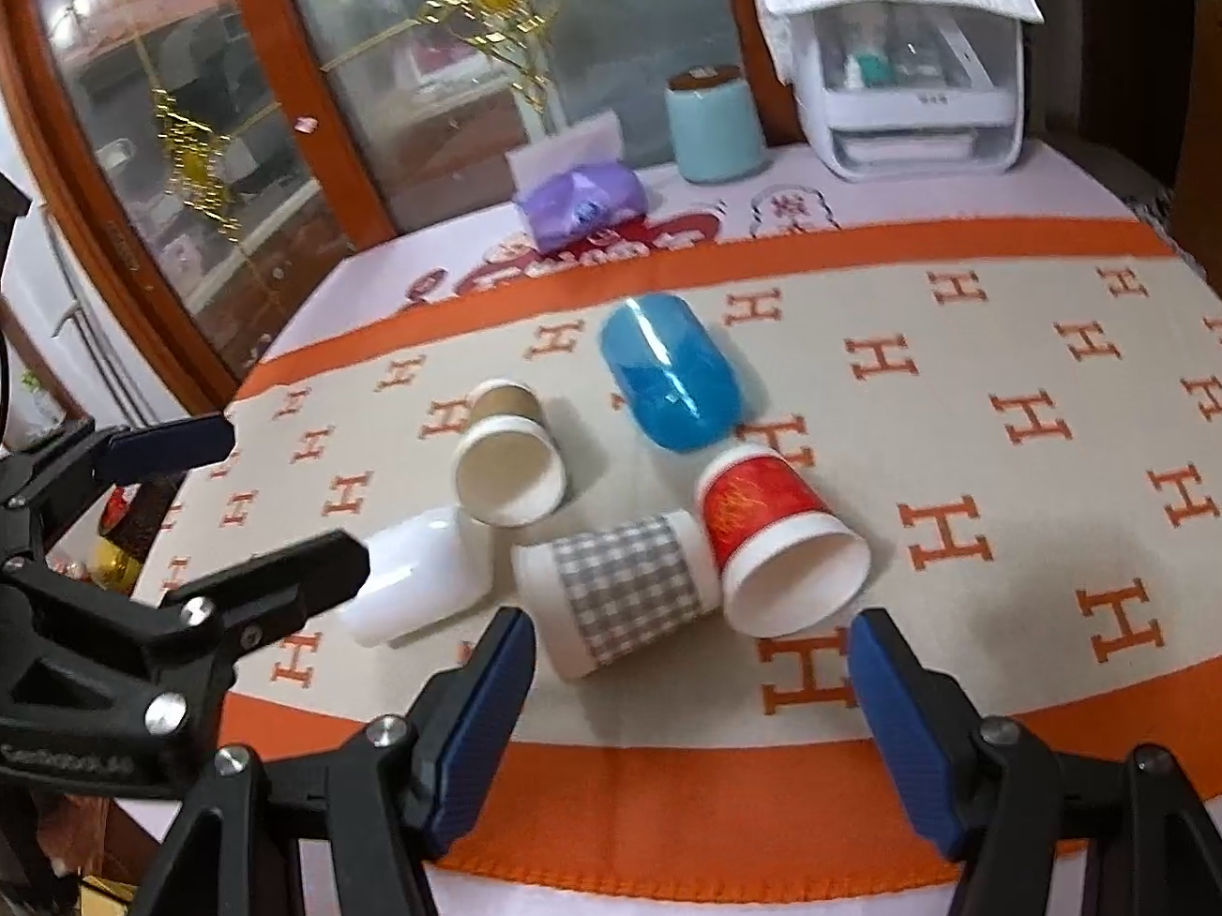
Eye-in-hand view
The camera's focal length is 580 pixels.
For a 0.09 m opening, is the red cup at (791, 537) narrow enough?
Yes.
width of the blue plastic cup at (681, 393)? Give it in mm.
68 mm.
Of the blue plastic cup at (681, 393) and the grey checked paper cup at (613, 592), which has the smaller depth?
The grey checked paper cup.
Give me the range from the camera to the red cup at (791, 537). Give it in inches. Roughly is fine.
9 in.
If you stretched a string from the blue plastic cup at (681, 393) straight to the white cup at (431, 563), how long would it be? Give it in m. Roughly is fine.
0.18 m.
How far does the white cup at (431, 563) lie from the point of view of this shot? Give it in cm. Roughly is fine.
29 cm.
